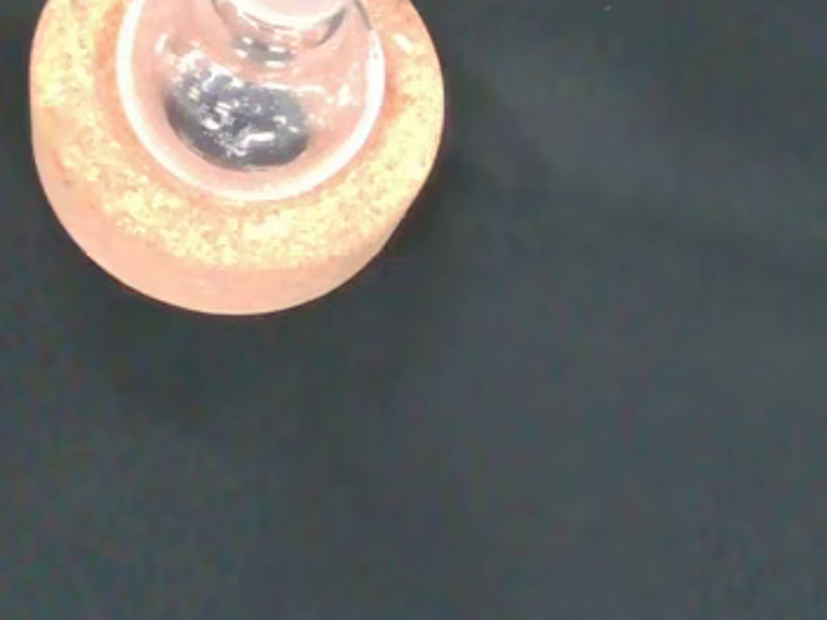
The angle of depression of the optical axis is 69 deg.
